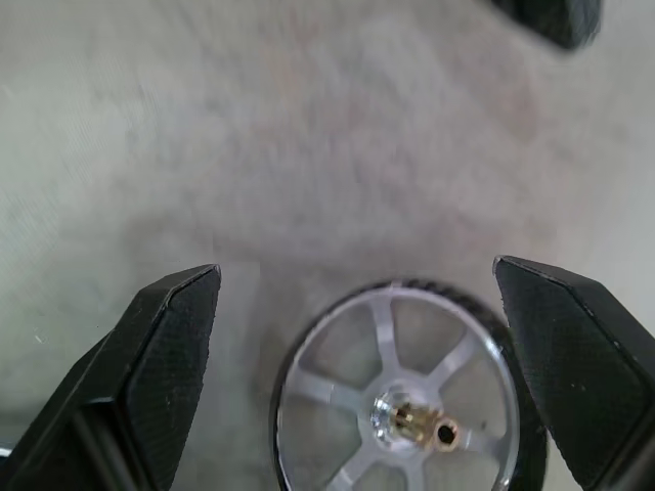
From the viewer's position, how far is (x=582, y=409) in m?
0.068

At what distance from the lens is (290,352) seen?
124 mm

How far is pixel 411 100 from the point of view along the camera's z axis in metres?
0.163

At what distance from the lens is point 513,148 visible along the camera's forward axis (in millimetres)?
170

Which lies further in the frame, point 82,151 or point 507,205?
point 507,205

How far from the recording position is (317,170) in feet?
0.472

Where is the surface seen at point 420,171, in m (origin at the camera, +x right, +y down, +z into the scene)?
(0.037, -0.029, 0.155)

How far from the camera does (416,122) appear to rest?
161 mm

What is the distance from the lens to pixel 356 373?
127mm

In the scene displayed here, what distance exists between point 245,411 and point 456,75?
156 millimetres

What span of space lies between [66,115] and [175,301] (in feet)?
0.292

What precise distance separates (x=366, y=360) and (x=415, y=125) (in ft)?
0.305

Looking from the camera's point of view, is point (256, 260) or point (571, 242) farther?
point (571, 242)

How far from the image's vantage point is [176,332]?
0.073 metres

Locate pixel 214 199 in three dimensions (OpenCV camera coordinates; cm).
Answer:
(-3.5, -1.5, 13.1)

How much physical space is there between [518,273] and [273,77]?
4.31 inches

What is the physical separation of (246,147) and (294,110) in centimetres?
2.4

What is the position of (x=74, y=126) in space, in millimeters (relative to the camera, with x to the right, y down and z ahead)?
(-78, -37, 125)

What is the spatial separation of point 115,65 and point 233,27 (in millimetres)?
45

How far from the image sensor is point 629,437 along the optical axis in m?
0.059

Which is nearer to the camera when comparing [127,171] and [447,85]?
[127,171]
